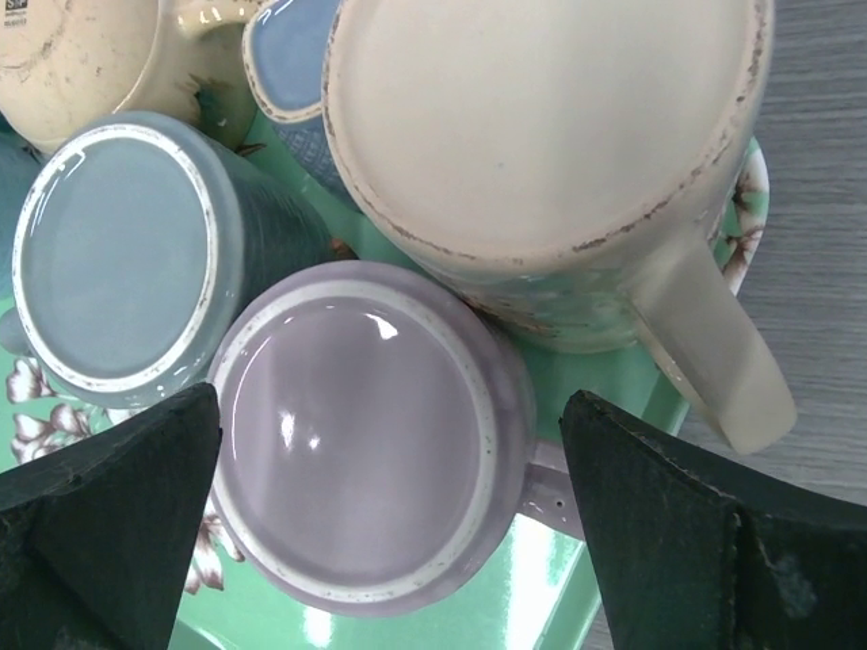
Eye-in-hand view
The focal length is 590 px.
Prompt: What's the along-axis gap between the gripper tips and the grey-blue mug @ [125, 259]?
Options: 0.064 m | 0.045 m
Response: 0.064 m

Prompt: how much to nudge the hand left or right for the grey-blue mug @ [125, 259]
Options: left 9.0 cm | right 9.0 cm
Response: left 9.0 cm

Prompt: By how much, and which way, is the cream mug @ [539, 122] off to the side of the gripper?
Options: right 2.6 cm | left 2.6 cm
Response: right 2.6 cm

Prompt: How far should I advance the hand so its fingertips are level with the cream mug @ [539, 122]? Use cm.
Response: 0.6 cm

